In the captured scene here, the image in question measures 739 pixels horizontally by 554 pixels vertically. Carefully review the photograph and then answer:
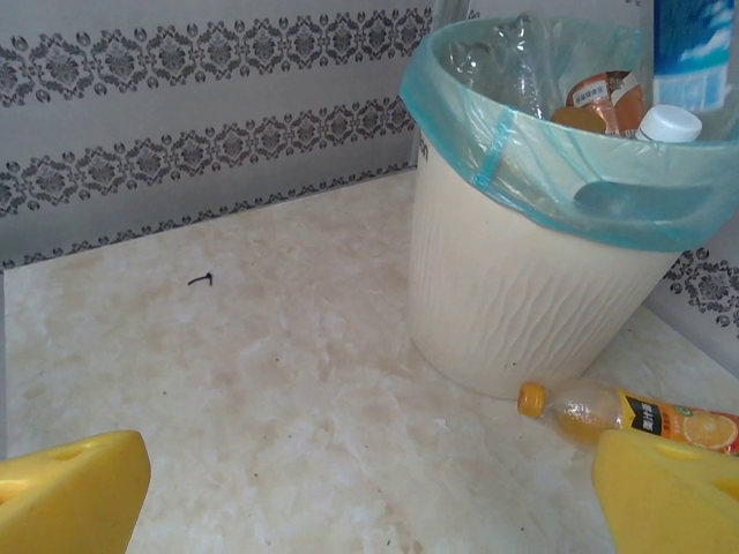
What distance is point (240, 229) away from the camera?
643 mm

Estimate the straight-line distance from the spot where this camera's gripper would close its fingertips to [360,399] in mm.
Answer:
377

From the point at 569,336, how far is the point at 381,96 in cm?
52.9

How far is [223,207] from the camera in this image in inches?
28.82

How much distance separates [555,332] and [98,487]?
375 mm

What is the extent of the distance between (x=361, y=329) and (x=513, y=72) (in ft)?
1.054

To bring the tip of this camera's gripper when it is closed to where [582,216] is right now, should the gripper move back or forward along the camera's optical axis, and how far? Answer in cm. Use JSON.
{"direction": "forward", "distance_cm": 20.1}

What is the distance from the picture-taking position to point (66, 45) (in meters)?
0.496

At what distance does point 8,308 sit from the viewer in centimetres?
51.0

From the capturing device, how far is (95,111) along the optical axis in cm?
55.1

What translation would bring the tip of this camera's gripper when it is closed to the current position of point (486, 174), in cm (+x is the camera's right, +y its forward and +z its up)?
(7.8, 21.2, 10.7)

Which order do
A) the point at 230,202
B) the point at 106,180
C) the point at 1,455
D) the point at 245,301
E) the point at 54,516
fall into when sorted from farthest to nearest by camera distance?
1. the point at 230,202
2. the point at 106,180
3. the point at 245,301
4. the point at 1,455
5. the point at 54,516

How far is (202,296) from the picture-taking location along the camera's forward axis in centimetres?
54.7

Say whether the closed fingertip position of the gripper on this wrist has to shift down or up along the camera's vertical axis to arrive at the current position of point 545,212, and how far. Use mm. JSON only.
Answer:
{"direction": "up", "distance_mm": 81}

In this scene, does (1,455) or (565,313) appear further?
(1,455)

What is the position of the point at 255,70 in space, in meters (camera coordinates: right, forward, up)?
(-0.157, 0.621, 0.290)

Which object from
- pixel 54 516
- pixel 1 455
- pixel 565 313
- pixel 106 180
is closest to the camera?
pixel 54 516

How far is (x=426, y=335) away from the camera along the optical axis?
48.0 centimetres

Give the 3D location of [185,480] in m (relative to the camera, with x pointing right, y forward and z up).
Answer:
(-0.160, 0.390, -0.172)

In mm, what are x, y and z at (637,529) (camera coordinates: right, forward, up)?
(48, 80, -44)

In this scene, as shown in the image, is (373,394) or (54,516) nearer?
(54,516)

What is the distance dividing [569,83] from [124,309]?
1.802ft

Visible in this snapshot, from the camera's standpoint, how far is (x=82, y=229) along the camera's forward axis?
24.95 inches

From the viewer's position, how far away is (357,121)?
2.501 ft

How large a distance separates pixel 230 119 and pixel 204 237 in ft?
0.572

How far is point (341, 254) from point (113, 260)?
293 millimetres

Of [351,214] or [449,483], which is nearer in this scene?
[449,483]
